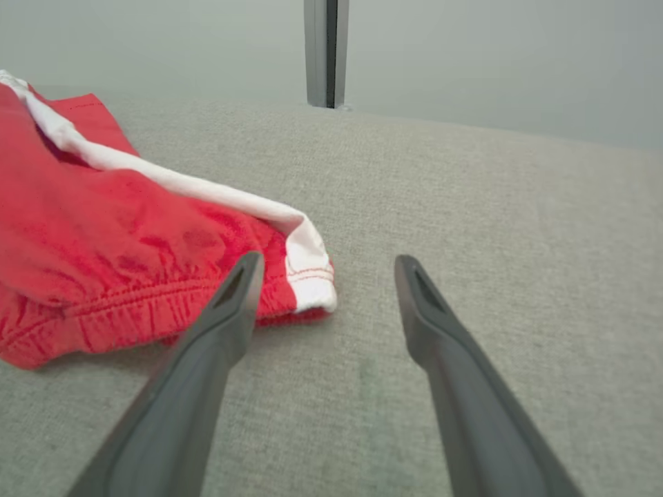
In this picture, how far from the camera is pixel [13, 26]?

642 mm.

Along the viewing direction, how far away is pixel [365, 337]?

149 mm.

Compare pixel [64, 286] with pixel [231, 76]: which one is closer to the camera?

Pixel [64, 286].

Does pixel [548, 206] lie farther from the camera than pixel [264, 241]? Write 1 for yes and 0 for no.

1

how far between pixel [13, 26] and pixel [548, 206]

979 mm.

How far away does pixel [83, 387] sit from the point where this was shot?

133 mm.

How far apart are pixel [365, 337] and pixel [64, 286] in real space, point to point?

112 mm.

